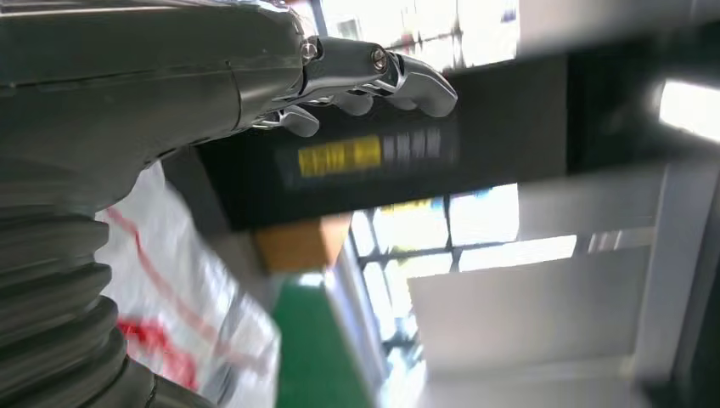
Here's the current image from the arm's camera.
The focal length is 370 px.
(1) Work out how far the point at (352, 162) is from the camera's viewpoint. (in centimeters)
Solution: 37.2
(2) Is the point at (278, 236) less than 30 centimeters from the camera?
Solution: nope
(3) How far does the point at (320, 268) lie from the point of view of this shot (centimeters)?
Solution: 49.6
